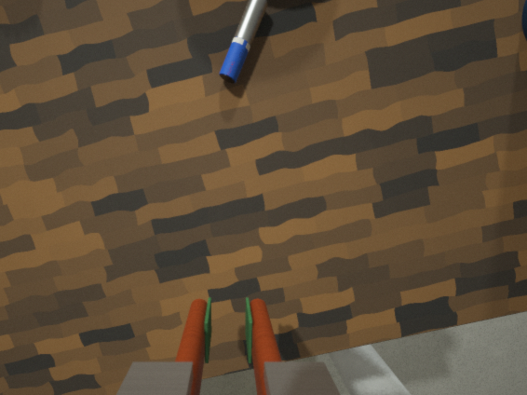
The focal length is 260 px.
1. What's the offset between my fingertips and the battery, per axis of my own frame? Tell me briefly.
Go 0.8 cm to the right, 14.5 cm up and 3.1 cm forward.
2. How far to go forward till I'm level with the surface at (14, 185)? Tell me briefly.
4.3 cm more.
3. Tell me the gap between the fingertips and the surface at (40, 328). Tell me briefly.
approx 14.4 cm
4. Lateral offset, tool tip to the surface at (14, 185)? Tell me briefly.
13.8 cm to the left, approximately.
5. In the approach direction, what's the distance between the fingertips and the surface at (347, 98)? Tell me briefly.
About 4.0 cm, forward only.
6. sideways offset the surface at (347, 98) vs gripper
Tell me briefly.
For the surface at (347, 98): 7.1 cm to the right.
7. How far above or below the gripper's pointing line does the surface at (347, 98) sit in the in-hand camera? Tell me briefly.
Moving 11.7 cm up aligns it.
